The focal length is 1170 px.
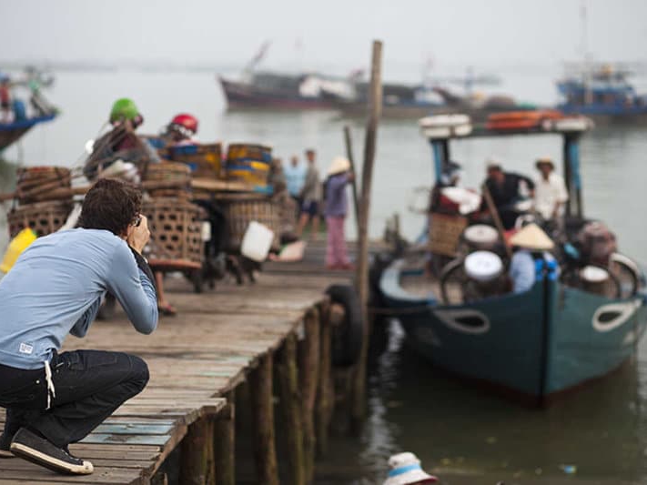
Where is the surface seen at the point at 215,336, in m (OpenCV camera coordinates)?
(-0.82, 0.71, 8.86)

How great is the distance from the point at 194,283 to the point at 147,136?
1.48 m

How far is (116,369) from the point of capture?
5.07 m

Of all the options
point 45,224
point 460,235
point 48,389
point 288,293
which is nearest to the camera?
point 48,389

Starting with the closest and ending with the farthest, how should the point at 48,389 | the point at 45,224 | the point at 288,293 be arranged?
the point at 48,389
the point at 45,224
the point at 288,293

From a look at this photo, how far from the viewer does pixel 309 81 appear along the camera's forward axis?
79121 mm

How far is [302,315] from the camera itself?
10.1 metres

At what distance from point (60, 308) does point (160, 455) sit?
3.75 ft

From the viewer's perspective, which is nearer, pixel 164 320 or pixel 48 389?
pixel 48 389

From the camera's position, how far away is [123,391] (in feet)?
16.8

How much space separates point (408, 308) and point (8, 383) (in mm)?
9391

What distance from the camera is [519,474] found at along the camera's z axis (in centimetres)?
1137

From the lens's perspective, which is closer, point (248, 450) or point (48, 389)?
point (48, 389)

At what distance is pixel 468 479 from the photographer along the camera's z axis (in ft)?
36.5

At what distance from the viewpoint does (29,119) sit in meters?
43.5

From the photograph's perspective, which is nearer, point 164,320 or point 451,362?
point 164,320

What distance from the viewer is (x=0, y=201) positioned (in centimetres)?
912

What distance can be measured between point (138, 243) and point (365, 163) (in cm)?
774

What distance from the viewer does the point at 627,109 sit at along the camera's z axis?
2435 inches

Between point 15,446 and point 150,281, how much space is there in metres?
0.89

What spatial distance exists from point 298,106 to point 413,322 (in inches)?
2550

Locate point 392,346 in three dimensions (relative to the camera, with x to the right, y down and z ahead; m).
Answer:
(0.96, 1.44, 16.22)

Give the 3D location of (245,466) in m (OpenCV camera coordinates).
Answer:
(-0.76, 2.16, 11.27)
